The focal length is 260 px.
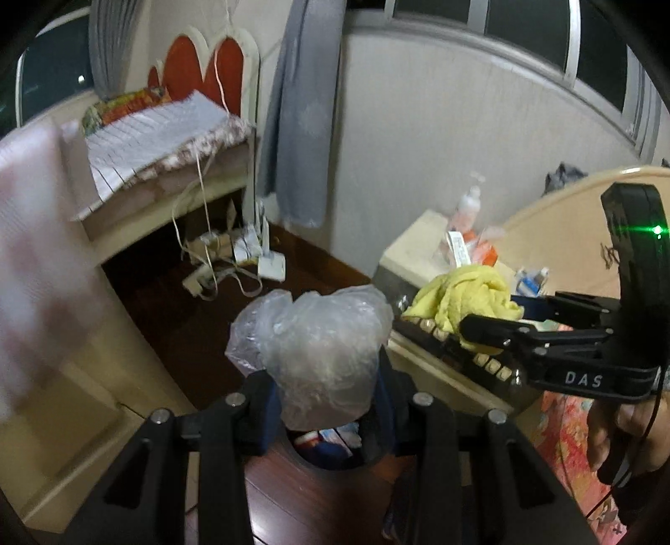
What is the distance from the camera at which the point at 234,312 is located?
0.901 meters

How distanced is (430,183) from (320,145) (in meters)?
0.329

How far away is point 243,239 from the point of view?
1121mm

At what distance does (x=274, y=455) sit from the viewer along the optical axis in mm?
584

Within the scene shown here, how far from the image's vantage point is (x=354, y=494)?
0.528 meters

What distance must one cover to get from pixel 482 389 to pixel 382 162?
67.7 centimetres

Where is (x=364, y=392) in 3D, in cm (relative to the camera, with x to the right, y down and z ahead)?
(1.7, 4.8, 10.9)

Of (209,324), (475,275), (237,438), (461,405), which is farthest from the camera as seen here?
(209,324)

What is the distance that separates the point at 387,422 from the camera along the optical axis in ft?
0.247

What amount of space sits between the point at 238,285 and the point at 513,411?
3.314ft

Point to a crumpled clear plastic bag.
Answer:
[318, 348]

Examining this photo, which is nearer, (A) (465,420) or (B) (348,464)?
(A) (465,420)

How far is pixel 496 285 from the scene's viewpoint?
0.153 m

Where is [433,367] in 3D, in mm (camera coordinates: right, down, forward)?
(234, 179, 506)

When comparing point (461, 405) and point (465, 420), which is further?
point (461, 405)

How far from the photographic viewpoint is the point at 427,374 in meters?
0.509

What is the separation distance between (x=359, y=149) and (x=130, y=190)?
0.750m

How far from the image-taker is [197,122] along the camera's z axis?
0.894 m
